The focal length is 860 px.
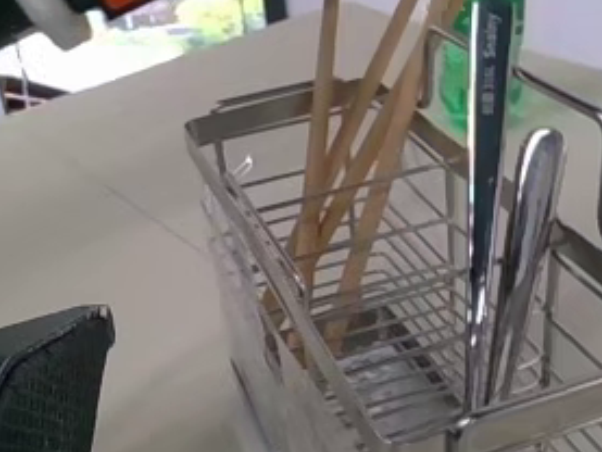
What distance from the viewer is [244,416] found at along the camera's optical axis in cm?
39.6

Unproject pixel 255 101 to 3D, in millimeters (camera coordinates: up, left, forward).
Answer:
(44, 16, 309)

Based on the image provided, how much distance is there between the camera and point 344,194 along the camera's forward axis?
323 mm

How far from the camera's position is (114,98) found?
793 millimetres

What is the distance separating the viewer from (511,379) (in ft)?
0.838

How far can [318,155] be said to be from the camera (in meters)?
0.333

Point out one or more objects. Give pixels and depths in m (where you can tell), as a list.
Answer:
- wooden chopsticks (403, 61)
- metal spoon (500, 357): 0.251 m

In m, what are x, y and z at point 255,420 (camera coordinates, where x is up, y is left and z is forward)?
(-0.090, 0.021, 0.391)

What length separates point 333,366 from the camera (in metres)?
0.206

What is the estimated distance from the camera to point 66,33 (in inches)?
9.54

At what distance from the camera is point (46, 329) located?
8.8 cm
